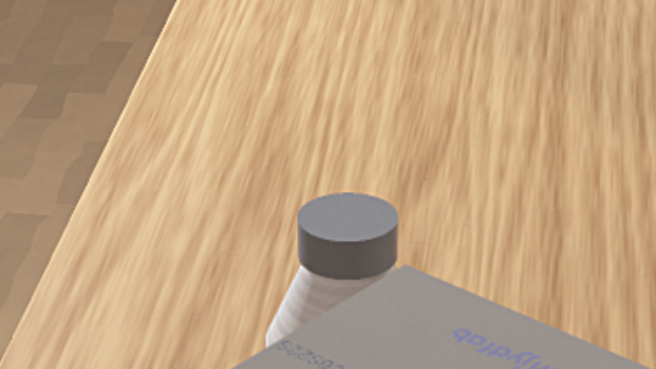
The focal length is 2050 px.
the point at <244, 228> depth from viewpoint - 89 cm
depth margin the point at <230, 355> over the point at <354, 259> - 20 cm
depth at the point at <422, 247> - 87 cm
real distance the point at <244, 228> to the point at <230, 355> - 10 cm
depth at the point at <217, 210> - 90 cm
